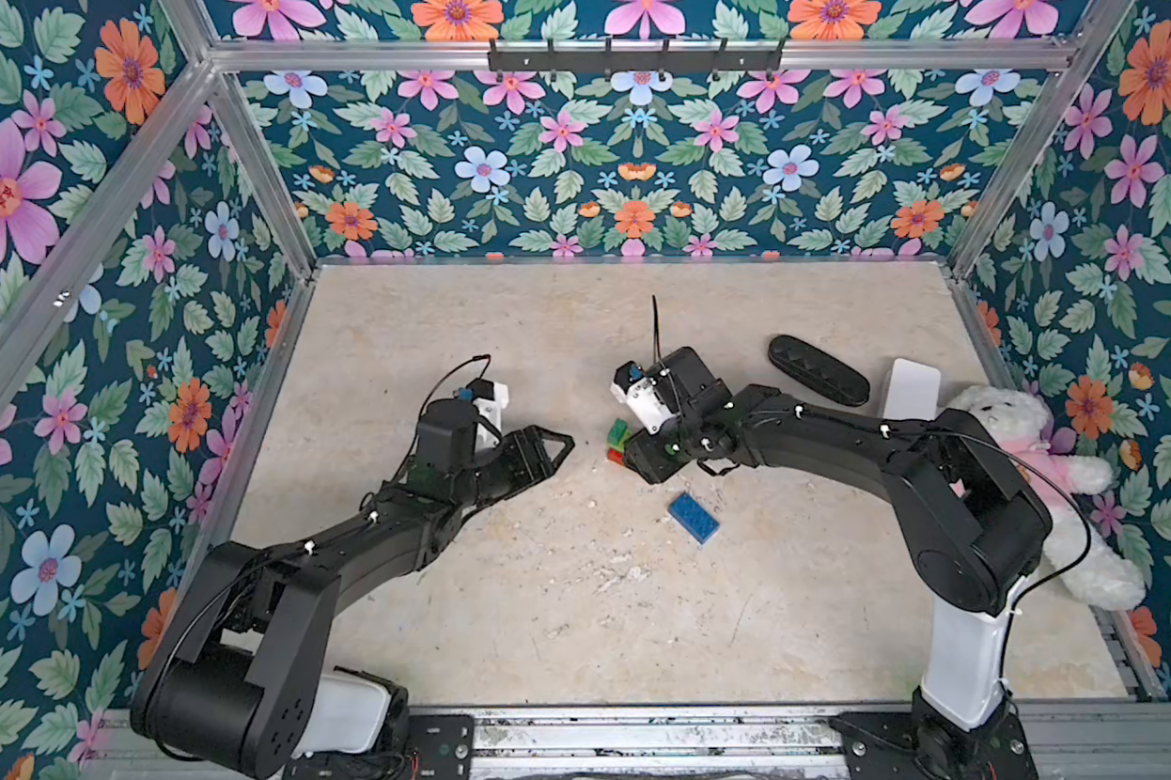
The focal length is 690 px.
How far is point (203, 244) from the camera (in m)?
0.984
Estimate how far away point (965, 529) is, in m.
0.503
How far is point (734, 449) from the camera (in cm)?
70.6
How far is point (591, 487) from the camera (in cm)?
95.1
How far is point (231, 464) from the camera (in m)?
1.032
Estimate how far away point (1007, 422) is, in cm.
90.0
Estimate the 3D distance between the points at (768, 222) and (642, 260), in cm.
23.3
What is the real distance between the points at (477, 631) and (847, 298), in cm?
79.4
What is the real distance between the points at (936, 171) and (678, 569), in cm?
76.1
